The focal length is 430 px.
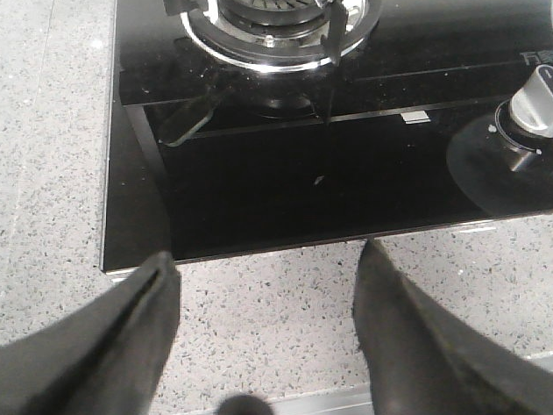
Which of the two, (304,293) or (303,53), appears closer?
(304,293)

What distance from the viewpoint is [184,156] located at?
0.311m

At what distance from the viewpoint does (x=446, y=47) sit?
14.46 inches

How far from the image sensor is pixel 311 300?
0.263 metres

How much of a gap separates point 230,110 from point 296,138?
57 mm

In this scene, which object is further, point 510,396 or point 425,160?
point 425,160

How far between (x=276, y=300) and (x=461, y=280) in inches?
4.54

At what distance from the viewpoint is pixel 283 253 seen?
10.91 inches

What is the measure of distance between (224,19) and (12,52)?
0.605 feet

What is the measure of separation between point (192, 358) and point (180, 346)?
10mm

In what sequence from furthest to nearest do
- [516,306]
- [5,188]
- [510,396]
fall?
[5,188] > [516,306] > [510,396]

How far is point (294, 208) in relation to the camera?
0.952 feet

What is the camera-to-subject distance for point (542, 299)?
0.265m

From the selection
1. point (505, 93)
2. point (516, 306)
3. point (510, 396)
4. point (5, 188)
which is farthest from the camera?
point (505, 93)

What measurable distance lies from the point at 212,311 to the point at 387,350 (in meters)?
0.173

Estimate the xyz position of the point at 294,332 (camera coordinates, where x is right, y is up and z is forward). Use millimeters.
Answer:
(10, -73, 254)

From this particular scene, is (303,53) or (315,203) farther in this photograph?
(303,53)

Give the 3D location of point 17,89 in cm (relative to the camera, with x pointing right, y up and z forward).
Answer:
(-20.9, 9.6, 34.6)

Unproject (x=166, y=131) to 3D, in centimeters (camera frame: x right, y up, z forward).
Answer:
(-8.3, 5.7, 32.2)

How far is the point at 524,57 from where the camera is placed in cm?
36.0

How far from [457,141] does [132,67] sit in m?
0.266

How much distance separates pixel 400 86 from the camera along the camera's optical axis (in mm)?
345

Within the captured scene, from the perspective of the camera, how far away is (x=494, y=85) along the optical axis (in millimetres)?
345
